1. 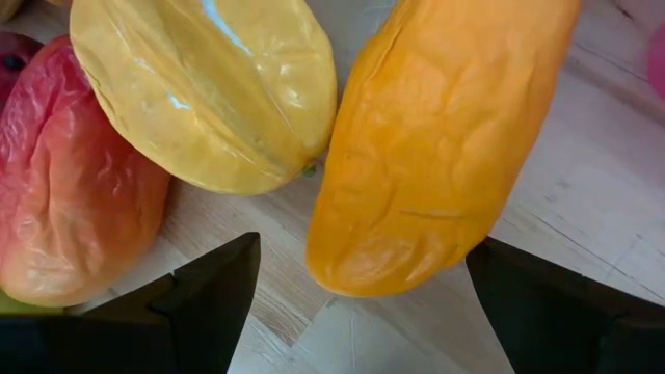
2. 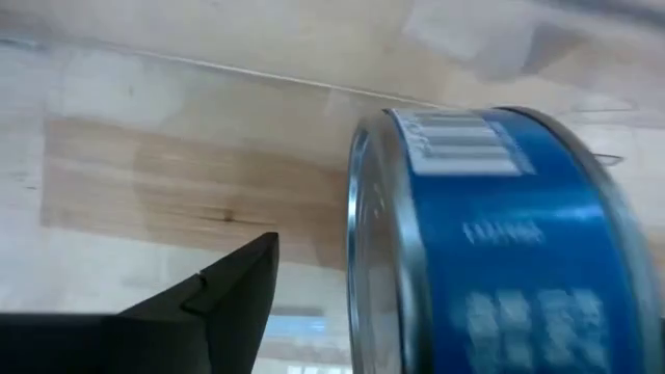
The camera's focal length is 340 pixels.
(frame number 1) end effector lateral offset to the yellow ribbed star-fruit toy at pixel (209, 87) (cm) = left by 4.0
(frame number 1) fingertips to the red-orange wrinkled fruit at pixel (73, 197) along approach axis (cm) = 1.7
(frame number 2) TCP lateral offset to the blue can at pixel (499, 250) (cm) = right by 1.5
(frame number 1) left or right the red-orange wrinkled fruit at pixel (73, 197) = left
